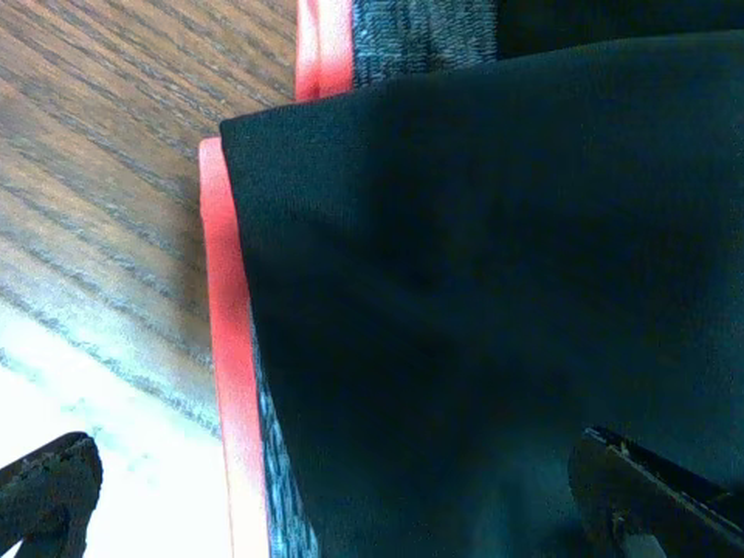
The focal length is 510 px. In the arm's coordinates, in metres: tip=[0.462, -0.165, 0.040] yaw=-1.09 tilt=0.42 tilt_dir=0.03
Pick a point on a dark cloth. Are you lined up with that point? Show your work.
Dark cloth: at (535, 225)
Where the gripper would land: (310, 406)
Offset right in the picture ≈ 0.061 m
Offset up in the picture ≈ 0.046 m
Picture right, in the arm's axes = (cos(yaw), sin(yaw)) = (cos(-1.09), sin(-1.09)) = (0.462, -0.887)
Picture up, in the arm's axes = (-sin(yaw), cos(yaw)) = (0.887, 0.462)
Move = offset right · picture right + offset up · picture up = 0.061 · (0.462, -0.887) + 0.046 · (0.887, 0.462) = (0.069, -0.033) m
Goal = tip + move = (0.462, -0.165) + (0.069, -0.033) = (0.531, -0.198) m
Distance to move = √(0.069² + (-0.033)²) = 0.076 m
Lined up (within 0.02 m)? 0.076 ≥ 0.02, so no
